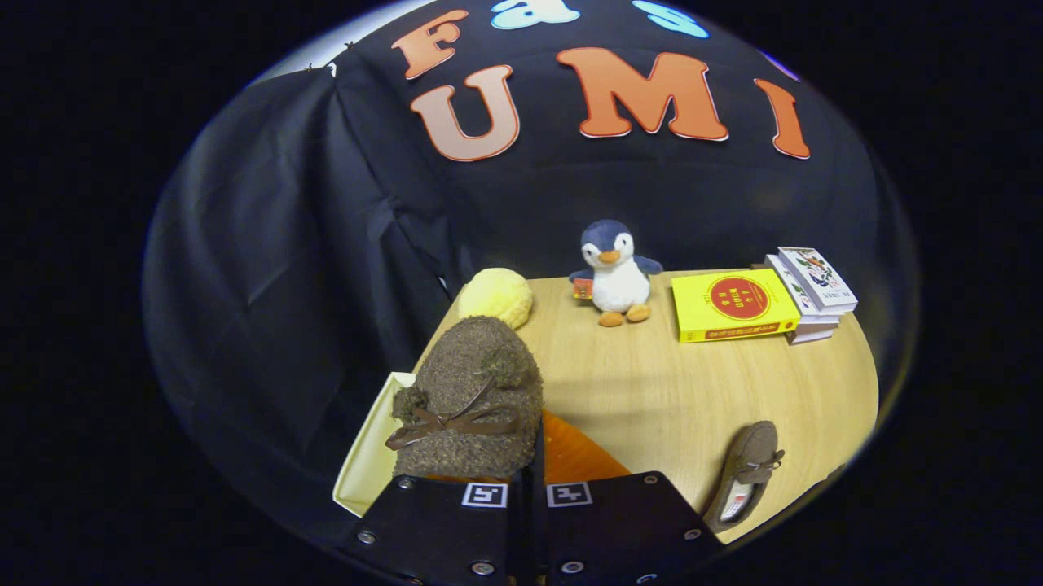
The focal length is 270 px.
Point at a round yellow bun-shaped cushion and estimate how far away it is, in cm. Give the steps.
Pixel: (498, 294)
Edges: (463, 289), (531, 302)
Apparent size = √((531 - 463)² + (302 - 289)²) = 69 px
Real size ≈ 14.6 cm
Depth = focal length · real size / apparent size = 270 · 14.6 / 69 = 57.1 cm
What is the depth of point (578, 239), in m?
0.734
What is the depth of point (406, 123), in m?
0.576
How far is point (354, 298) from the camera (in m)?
0.778
